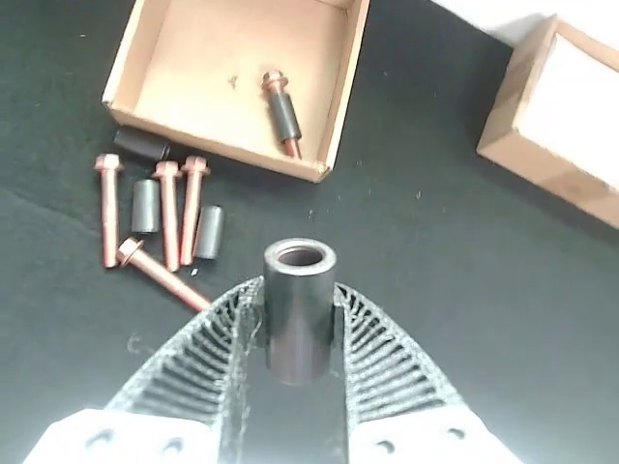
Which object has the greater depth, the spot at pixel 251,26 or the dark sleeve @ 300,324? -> The spot at pixel 251,26 is the farther one.
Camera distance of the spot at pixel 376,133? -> Looks like 0.375 meters.
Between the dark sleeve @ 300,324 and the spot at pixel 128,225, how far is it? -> Roughly 0.246 meters in a straight line.
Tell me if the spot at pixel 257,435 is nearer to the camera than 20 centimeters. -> Nope
